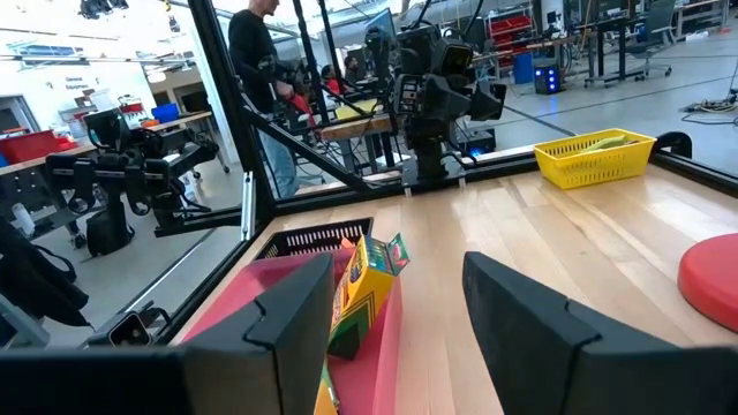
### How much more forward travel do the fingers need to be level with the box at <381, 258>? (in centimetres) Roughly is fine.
21 cm.

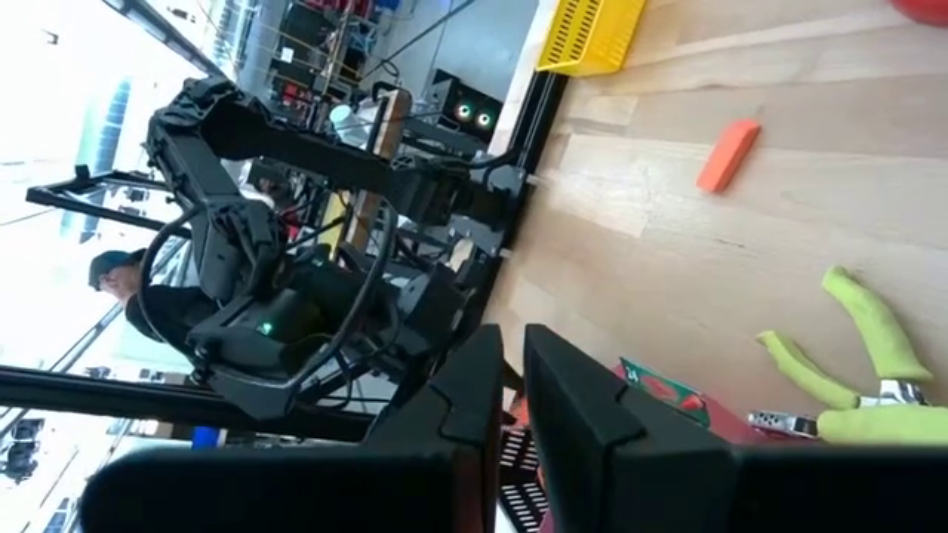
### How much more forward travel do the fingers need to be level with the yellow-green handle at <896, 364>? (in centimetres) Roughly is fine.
11 cm.

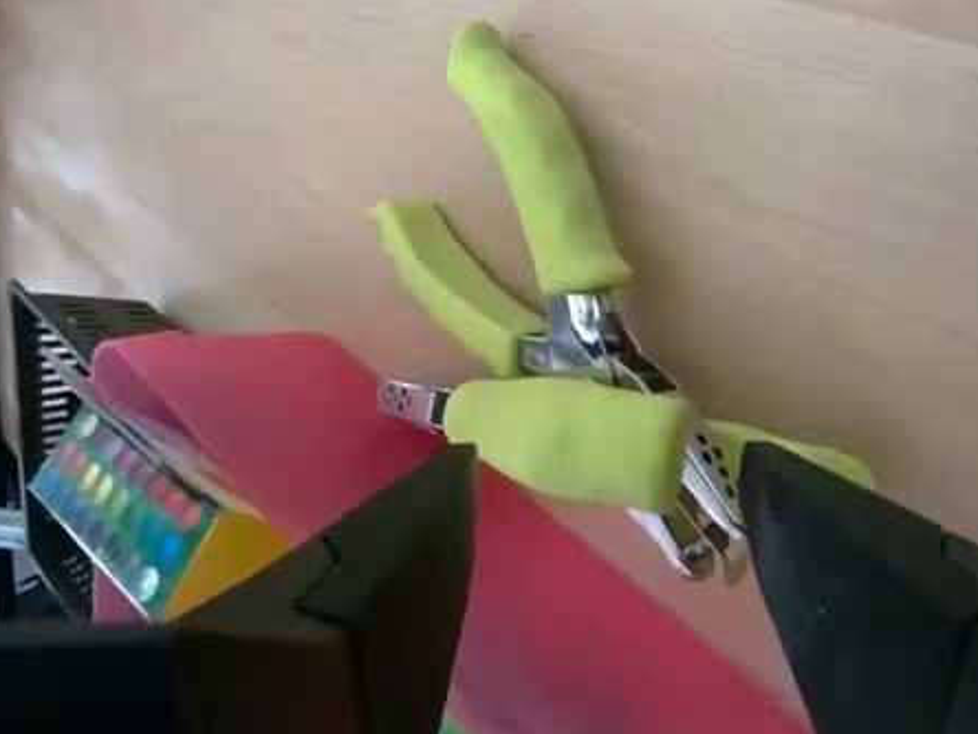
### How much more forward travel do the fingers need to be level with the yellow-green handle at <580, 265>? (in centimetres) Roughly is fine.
6 cm.

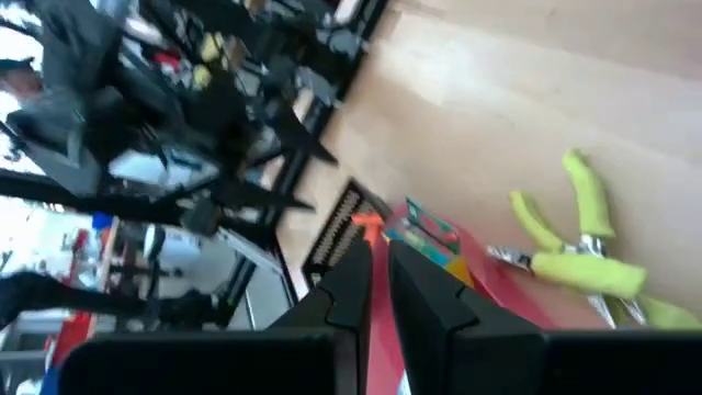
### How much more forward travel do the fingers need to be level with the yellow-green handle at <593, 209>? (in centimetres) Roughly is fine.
13 cm.

